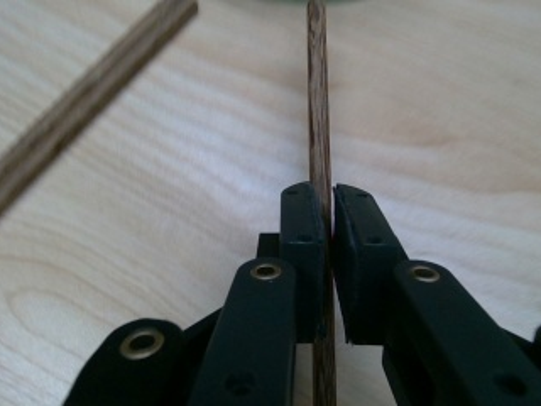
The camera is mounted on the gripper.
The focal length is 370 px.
* **farther object (the thin dark wooden stick at x=316, y=102 | the point at x=399, y=291):** The thin dark wooden stick at x=316, y=102.
* **closer: the point at x=416, y=295 or the point at x=360, y=192:** The point at x=416, y=295.
* **sensor-to-point at x=173, y=205 distance:** 130mm.
